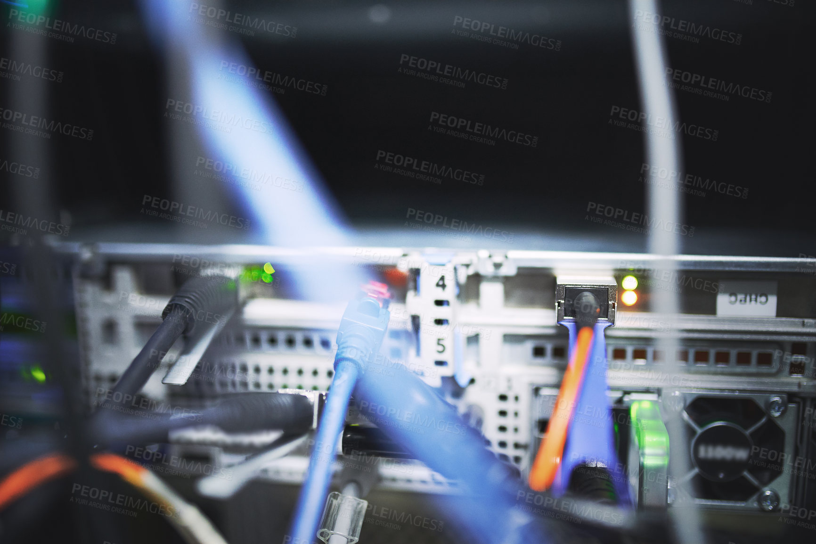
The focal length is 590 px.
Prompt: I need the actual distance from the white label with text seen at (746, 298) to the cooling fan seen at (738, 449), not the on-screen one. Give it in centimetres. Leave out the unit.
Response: 5.2

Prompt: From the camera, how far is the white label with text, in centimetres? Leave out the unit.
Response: 19.7

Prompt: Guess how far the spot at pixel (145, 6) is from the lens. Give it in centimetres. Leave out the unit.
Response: 23.1

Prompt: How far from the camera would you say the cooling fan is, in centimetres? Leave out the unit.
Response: 20.1

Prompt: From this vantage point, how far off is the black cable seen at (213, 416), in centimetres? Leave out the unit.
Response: 17.3

